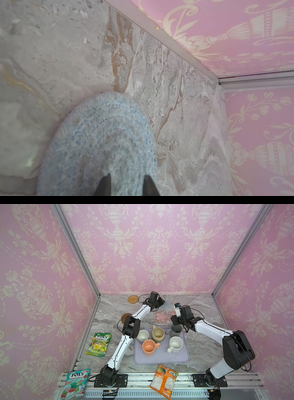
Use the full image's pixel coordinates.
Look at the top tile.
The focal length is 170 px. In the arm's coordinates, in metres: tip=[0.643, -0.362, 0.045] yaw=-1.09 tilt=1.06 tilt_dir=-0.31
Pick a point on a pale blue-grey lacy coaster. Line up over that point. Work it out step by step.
Pale blue-grey lacy coaster: at (97, 146)
Going straight down, the gripper lands at: (96, 177)
Gap right in the image ≈ -0.005 m
Gap up in the image ≈ 0.018 m
Image right, in the arm's axes = (cos(yaw), sin(yaw)) = (cos(-1.09), sin(-1.09)) = (0.462, -0.887)
Image up, in the arm's axes = (-sin(yaw), cos(yaw)) = (0.887, 0.462)
Move = gap right × image right + gap up × image up = -0.005 × (0.462, -0.887) + 0.018 × (0.887, 0.462) = (0.014, 0.013) m
Target = tip + move = (0.643, -0.362) + (0.014, 0.013) = (0.657, -0.349) m
Length of the move = √(0.014² + 0.013²) = 0.019 m
Lined up already (within 0.02 m)? 0.019 < 0.02, so yes
